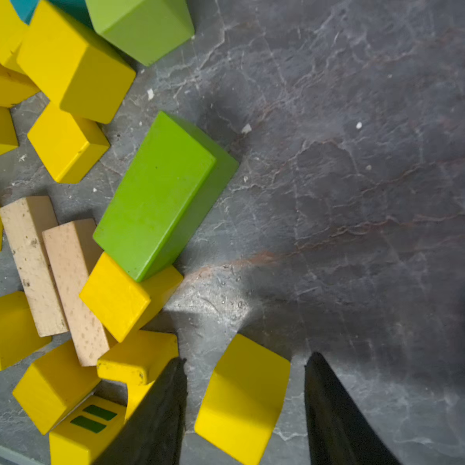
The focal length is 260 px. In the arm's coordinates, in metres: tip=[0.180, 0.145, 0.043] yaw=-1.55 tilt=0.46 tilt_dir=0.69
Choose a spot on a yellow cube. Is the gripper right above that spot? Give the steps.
Yellow cube: at (245, 396)
Going straight down, the gripper lands at: (266, 329)
Offset right in the picture ≈ -0.001 m
Offset up in the picture ≈ -0.012 m
Picture right, in the arm's axes = (cos(yaw), sin(yaw)) = (cos(-1.55), sin(-1.55)) = (0.021, -1.000)
Picture up, in the arm's axes = (-sin(yaw), cos(yaw)) = (1.000, 0.021)
Move = offset right × picture right + offset up × picture up = -0.001 × (0.021, -1.000) + (-0.012) × (1.000, 0.021) = (-0.012, 0.001) m
New position = tip + move = (0.180, 0.145) + (-0.012, 0.001) = (0.168, 0.146) m
Length of the move = √((-0.012)² + 0.001²) = 0.012 m
Lined up (within 0.02 m)? 0.012 < 0.02, so yes
